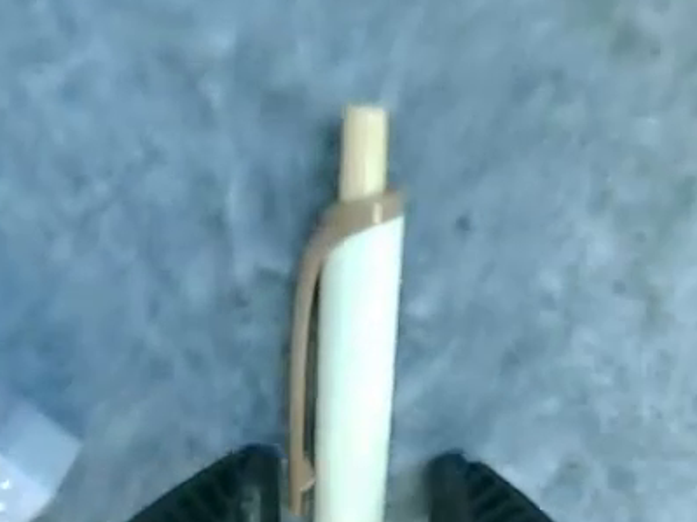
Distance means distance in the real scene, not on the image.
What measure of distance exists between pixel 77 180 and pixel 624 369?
84 mm

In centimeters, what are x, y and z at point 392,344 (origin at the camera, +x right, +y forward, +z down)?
(0.6, 11.4, 1.2)

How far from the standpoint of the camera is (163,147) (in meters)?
0.11

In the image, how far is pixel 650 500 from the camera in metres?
0.12

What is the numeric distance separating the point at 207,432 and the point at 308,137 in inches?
1.87

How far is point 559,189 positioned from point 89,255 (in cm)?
6.7

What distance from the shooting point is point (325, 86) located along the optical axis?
0.353 ft

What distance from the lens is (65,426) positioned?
119mm

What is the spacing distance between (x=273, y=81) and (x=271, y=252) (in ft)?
0.08

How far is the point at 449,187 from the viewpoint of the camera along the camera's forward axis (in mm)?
112

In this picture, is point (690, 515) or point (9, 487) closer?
point (9, 487)

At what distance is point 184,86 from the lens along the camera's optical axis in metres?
0.11

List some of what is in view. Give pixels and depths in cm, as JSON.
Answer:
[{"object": "cream pen", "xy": [351, 383], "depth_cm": 11.1}]

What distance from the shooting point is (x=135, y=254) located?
0.370ft

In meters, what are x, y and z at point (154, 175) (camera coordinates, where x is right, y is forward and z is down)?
(-0.027, 0.110, -0.012)

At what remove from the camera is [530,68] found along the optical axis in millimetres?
108
